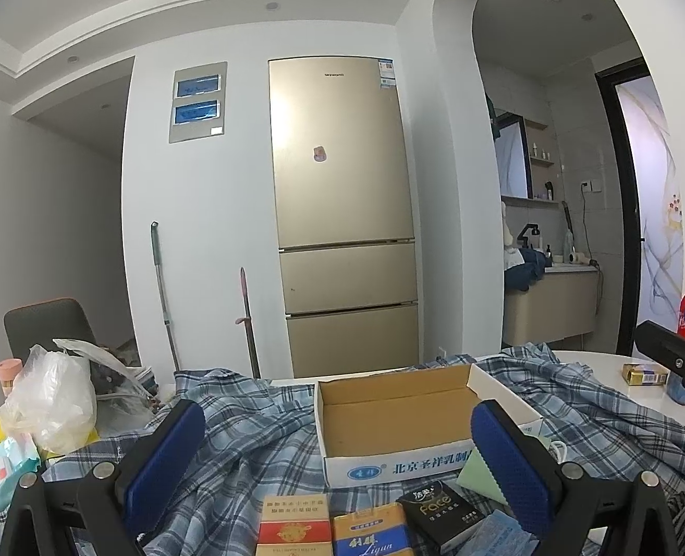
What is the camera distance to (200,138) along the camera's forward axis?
153.1 centimetres

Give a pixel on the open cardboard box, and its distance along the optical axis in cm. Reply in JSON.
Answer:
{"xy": [391, 426], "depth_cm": 36.7}

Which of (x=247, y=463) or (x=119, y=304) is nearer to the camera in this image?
(x=247, y=463)

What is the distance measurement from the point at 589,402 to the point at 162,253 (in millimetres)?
1835

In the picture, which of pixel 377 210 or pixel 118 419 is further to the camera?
pixel 377 210

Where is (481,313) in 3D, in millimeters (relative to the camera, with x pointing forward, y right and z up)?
(1399, 655, -155)

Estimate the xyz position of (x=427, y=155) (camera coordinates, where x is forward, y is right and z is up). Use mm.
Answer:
(1585, 451, 662)

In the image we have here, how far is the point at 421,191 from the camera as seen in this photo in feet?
5.601

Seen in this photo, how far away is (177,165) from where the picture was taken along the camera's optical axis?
1.525 metres

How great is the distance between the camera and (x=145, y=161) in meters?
1.487

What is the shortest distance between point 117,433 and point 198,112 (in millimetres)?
1753

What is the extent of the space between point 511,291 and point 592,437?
1313 mm

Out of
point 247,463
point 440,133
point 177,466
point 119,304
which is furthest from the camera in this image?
point 119,304

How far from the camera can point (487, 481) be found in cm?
20.4

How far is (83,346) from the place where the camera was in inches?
14.47

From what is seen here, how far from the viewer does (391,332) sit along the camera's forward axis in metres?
1.251

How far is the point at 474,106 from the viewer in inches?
51.43

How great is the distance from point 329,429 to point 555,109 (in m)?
2.652
